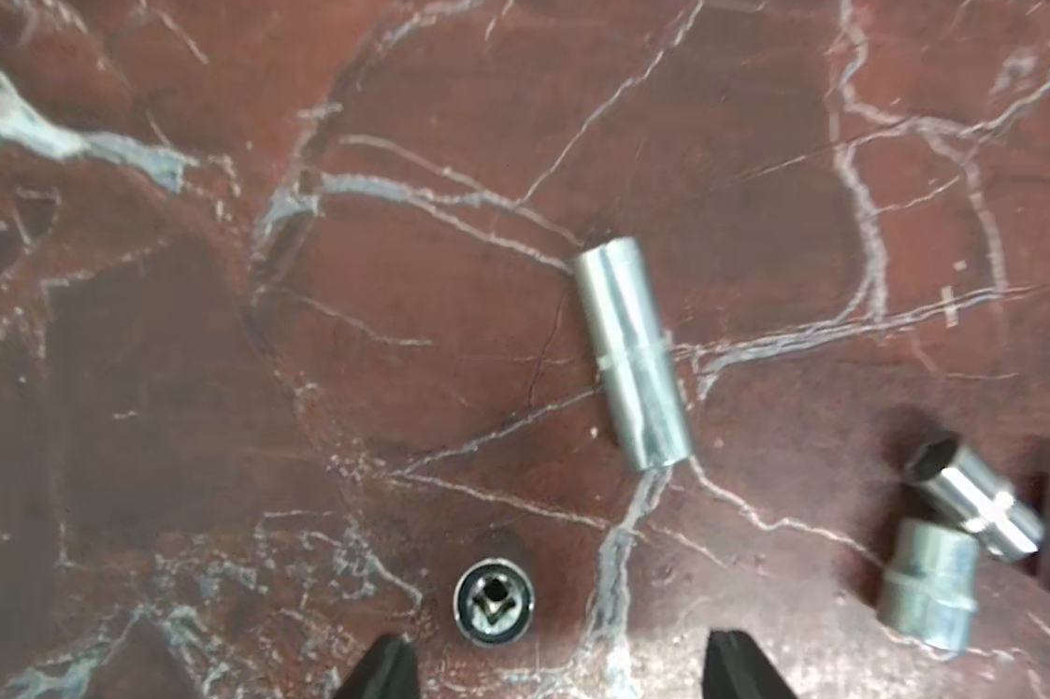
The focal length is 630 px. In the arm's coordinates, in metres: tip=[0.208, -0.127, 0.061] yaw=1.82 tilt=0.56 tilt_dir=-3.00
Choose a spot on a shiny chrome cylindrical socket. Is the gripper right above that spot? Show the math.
Shiny chrome cylindrical socket: pixel (632, 349)
Going straight down, the gripper lands at: (544, 550)
Offset right in the image ≈ 0.018 m
Offset up in the image ≈ 0.044 m
Image right, in the arm's axes = (cos(yaw), sin(yaw)) = (cos(1.82), sin(1.82)) = (-0.247, 0.969)
Image up, in the arm's axes = (-sin(yaw), cos(yaw)) = (-0.969, -0.247)
Move = offset right × image right + offset up × image up = 0.018 × (-0.247, 0.969) + 0.044 × (-0.969, -0.247) = (-0.047, 0.007) m
New position = tip + move = (0.208, -0.127) + (-0.047, 0.007) = (0.161, -0.120) m
Distance to move = √((-0.047)² + 0.007²) = 0.048 m
Lined up (within 0.02 m)? 0.048 ≥ 0.02, so no
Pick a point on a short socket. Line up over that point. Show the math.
Short socket: pixel (926, 598)
Going straight down, the gripper lands at: (544, 550)
Offset right in the image ≈ 0.083 m
Offset up in the image ≈ -0.007 m
Image right, in the arm's axes = (cos(yaw), sin(yaw)) = (cos(1.82), sin(1.82)) = (-0.247, 0.969)
Image up, in the arm's axes = (-sin(yaw), cos(yaw)) = (-0.969, -0.247)
Move = offset right × image right + offset up × image up = 0.083 × (-0.247, 0.969) + (-0.007) × (-0.969, -0.247) = (-0.014, 0.082) m
New position = tip + move = (0.208, -0.127) + (-0.014, 0.082) = (0.194, -0.045) m
Distance to move = √((-0.014)² + 0.082²) = 0.083 m
Already lined up (within 0.02 m)? 0.083 ≥ 0.02, so no
